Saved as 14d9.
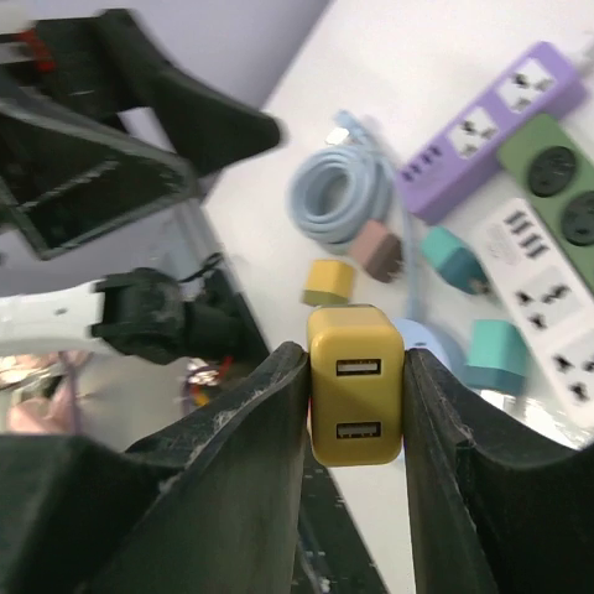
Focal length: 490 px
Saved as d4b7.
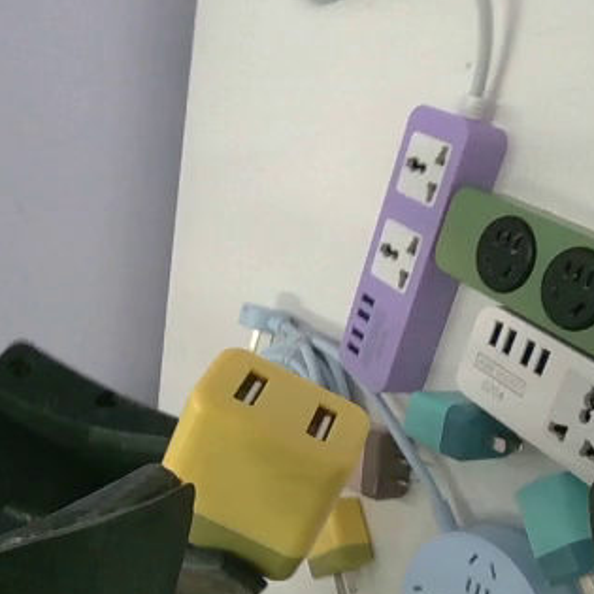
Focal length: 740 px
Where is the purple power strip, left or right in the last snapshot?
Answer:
right
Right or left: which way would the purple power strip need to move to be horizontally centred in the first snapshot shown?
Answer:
left
